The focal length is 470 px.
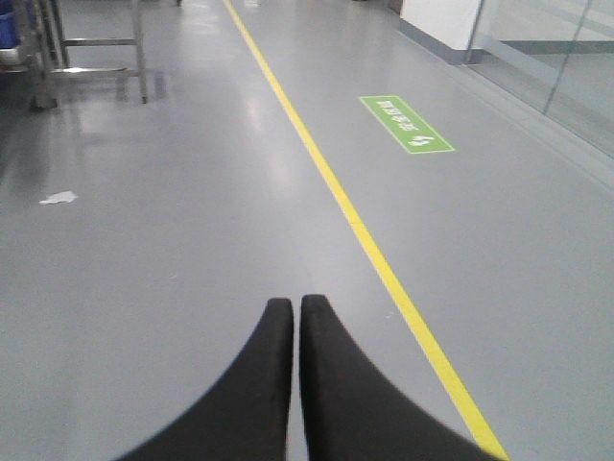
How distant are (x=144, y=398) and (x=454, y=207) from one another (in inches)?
55.92

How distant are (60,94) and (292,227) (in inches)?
71.70

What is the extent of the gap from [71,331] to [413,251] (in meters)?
1.102

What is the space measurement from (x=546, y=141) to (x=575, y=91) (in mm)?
388

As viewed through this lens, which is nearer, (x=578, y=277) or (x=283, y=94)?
(x=578, y=277)

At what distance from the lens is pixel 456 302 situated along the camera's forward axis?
4.740ft

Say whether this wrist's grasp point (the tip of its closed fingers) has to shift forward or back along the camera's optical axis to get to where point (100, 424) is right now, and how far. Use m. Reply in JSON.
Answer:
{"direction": "forward", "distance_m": 1.013}

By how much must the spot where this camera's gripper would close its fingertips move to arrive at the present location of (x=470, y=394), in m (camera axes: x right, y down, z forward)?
(0.435, 0.430, 1.065)

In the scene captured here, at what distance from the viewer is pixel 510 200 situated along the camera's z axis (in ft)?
6.898

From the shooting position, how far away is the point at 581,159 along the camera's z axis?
2.503 m

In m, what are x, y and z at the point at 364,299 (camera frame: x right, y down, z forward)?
(0.206, 0.270, 1.425)

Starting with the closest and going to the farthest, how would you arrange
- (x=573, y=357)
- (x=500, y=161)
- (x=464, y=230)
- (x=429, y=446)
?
1. (x=429, y=446)
2. (x=573, y=357)
3. (x=464, y=230)
4. (x=500, y=161)

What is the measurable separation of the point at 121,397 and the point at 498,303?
1.111 m

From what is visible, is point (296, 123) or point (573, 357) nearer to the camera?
point (573, 357)

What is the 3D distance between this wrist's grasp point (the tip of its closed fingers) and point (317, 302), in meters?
0.009

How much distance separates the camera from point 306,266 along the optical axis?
1520 millimetres

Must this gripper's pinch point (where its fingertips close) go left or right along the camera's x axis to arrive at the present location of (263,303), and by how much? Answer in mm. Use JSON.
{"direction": "left", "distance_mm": 93}

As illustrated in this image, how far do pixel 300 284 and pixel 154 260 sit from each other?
526 millimetres

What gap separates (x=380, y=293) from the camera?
4.759ft

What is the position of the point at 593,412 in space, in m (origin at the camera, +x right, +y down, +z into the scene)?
(0.785, 0.536, 1.251)

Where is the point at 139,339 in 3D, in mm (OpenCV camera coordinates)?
(-439, 367, 1342)

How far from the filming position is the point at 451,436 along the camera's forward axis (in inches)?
2.74

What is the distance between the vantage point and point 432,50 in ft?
12.775

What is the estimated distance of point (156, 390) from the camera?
1217mm

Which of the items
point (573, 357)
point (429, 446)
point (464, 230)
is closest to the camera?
point (429, 446)

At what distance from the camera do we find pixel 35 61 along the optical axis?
2392 mm

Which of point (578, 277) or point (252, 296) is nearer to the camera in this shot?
point (252, 296)
